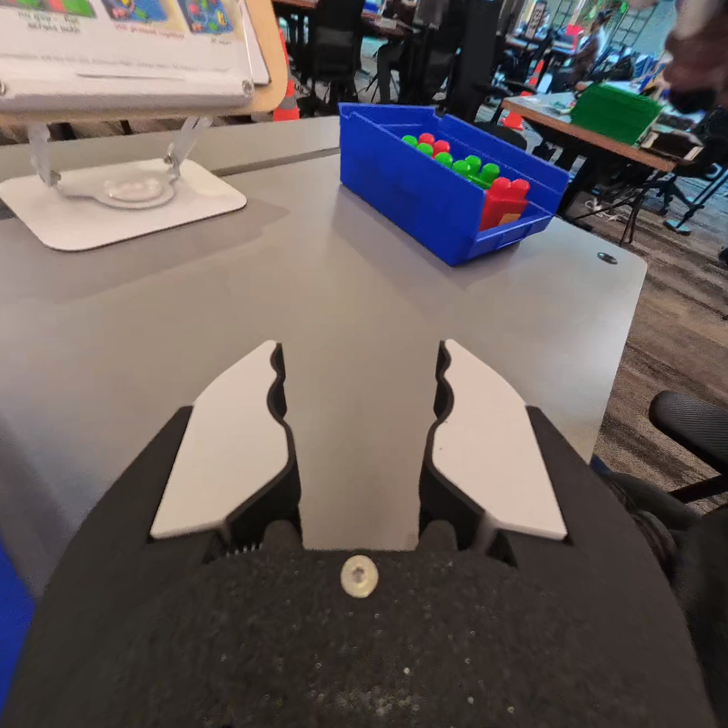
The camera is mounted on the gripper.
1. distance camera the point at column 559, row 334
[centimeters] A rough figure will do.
Along the camera's viewing axis, the point at column 559, row 334 is 36 cm out.
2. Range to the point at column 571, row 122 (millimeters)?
The estimated depth of the point at column 571, row 122 from the camera is 1309 mm.
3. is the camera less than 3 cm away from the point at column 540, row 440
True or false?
false
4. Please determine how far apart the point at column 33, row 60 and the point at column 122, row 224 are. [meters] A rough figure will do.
The straight-line distance between the point at column 33, row 60 and the point at column 122, row 224 is 0.14 m.
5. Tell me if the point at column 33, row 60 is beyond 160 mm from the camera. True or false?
true
